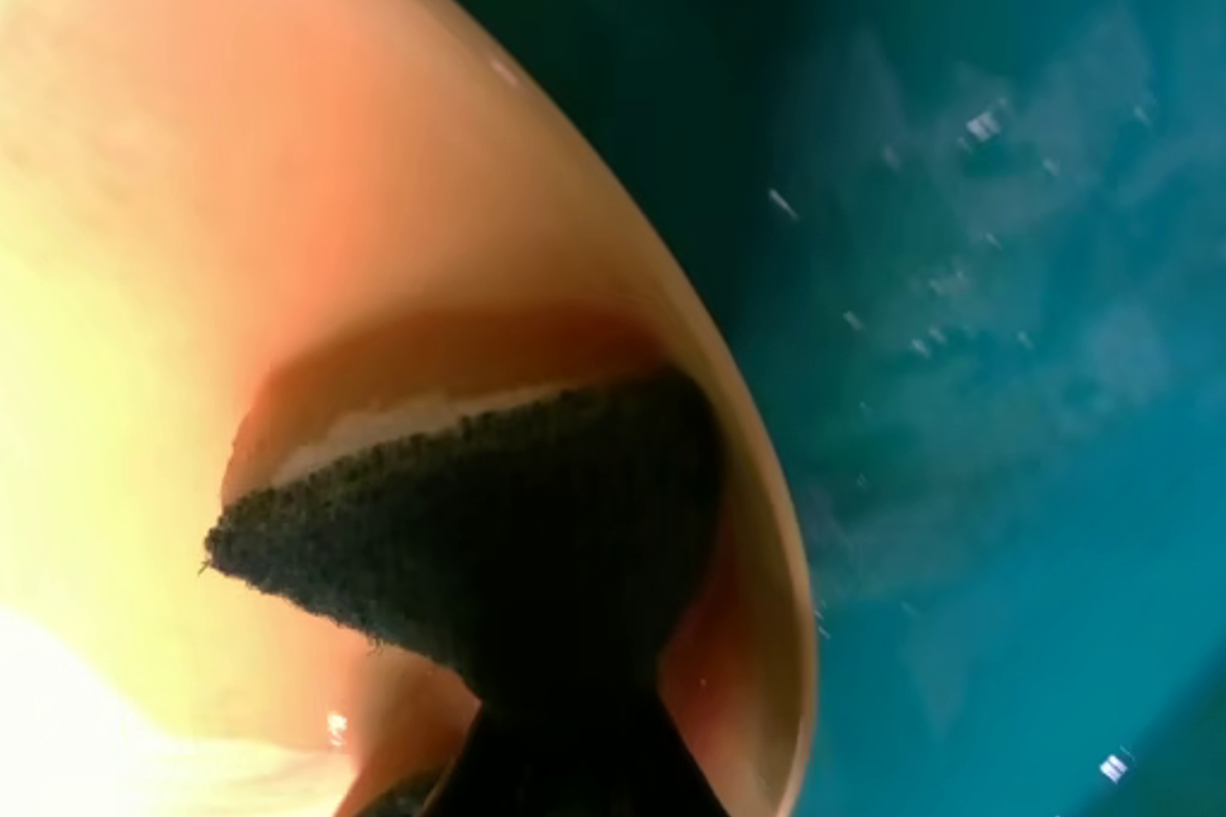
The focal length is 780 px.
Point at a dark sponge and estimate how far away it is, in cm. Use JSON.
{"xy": [494, 541], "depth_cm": 7.8}
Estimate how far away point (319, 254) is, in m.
0.083
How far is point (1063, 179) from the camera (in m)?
0.073
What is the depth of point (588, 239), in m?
0.081
